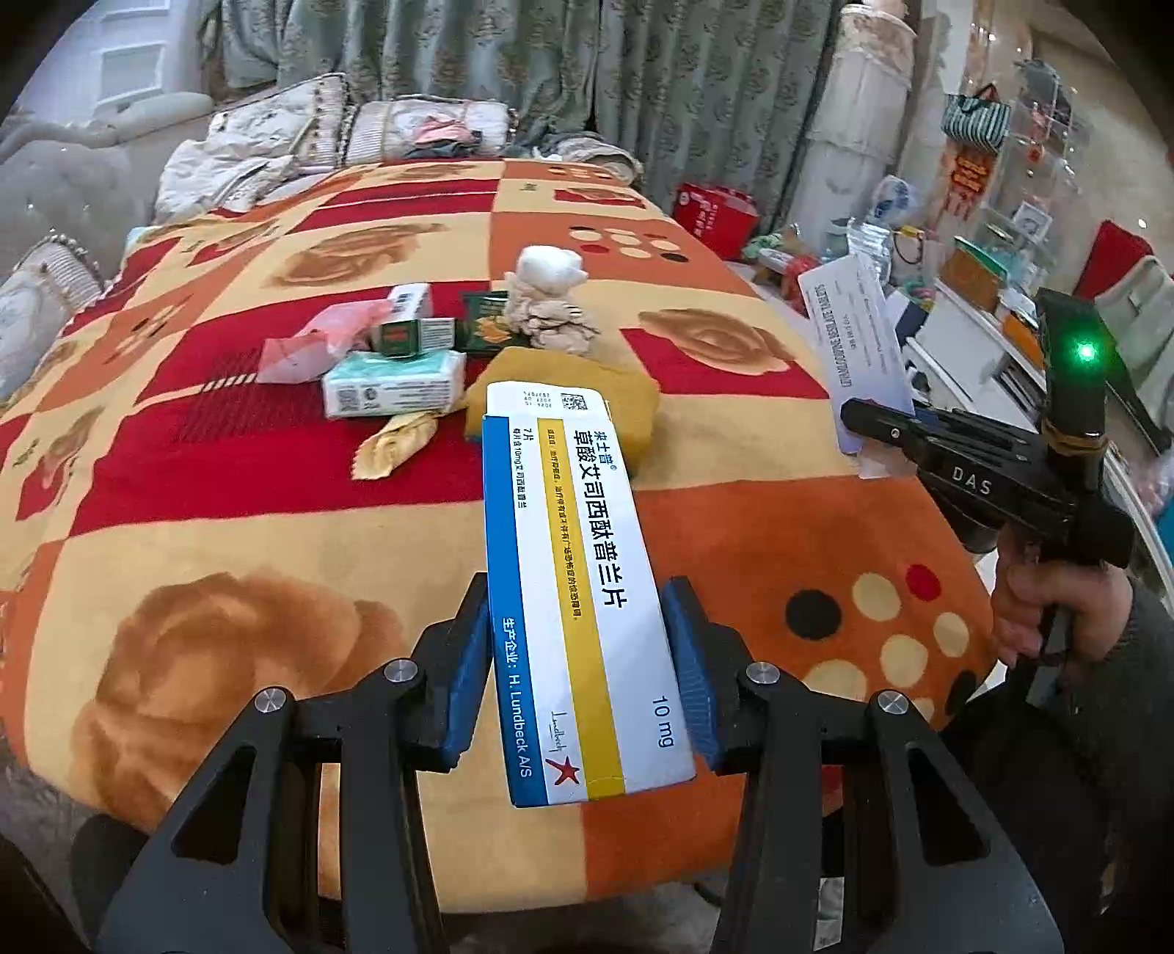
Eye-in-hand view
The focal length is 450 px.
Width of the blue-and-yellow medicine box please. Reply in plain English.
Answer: In reality, the blue-and-yellow medicine box is 4.1cm wide.
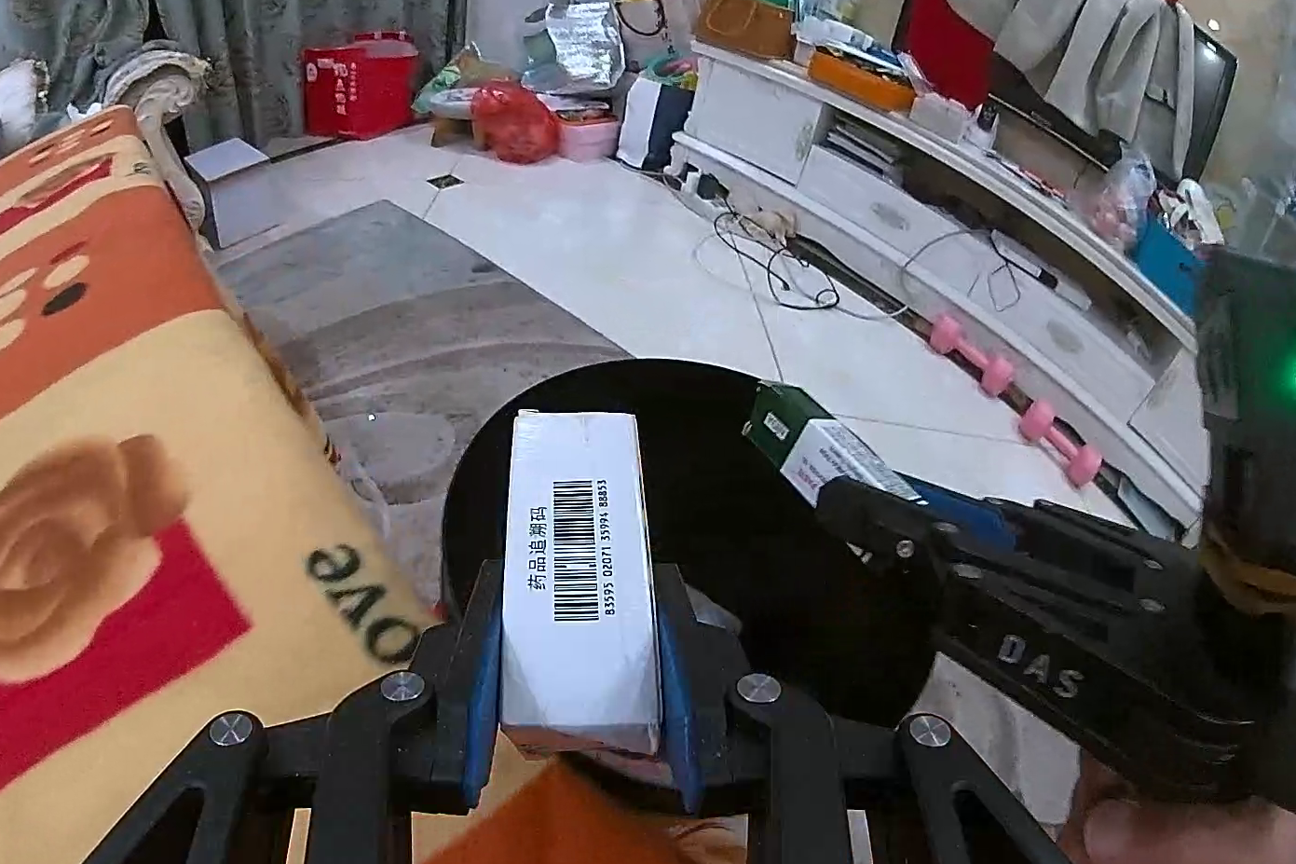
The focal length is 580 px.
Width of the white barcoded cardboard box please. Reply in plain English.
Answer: In reality, the white barcoded cardboard box is 2.9cm wide.
